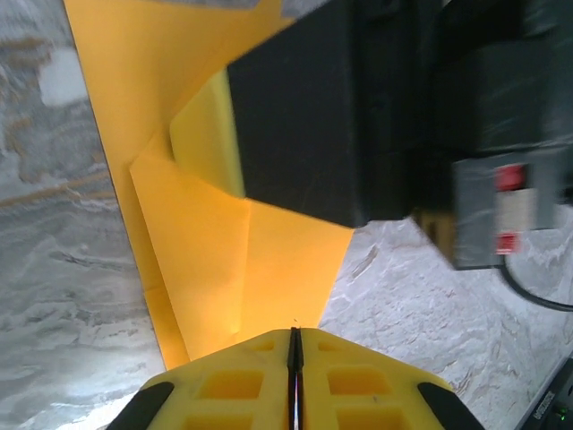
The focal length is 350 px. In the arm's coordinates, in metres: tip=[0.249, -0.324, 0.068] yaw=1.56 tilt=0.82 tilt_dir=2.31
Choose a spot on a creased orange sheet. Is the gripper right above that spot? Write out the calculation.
Creased orange sheet: at (235, 269)
Where the gripper would land: (211, 315)
Gap right in the image ≈ 0.010 m
Gap up in the image ≈ 0.017 m
Image right, in the arm's axes = (cos(yaw), sin(yaw)) = (cos(1.56), sin(1.56)) = (0.011, 1.000)
Image up, in the arm's axes = (-sin(yaw), cos(yaw)) = (-1.000, 0.011)
Move = gap right * image right + gap up * image up = 0.010 * (0.011, 1.000) + 0.017 * (-1.000, 0.011) = (-0.017, 0.010) m
New position = tip + move = (0.249, -0.324) + (-0.017, 0.010) = (0.232, -0.314) m
Length of the move = sqrt((-0.017)^2 + 0.010^2) = 0.01972 m
Lined up (within 0.02 m)? 0.01972 < 0.02, so yes
